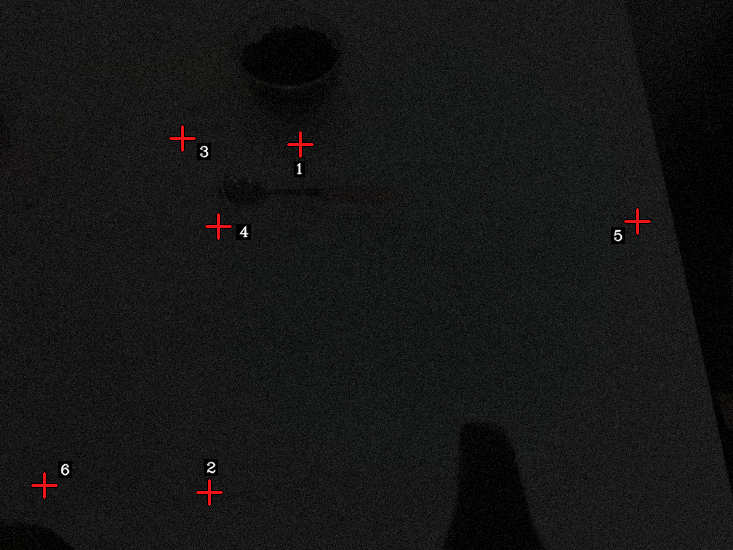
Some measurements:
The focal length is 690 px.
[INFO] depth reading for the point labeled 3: 59 centimetres
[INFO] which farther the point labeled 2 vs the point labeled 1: The point labeled 1
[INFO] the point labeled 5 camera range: 55 centimetres
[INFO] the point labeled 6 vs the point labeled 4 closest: The point labeled 6
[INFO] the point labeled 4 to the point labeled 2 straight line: 20 centimetres
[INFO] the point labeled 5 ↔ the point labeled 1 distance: 28 centimetres
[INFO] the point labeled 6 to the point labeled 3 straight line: 29 centimetres
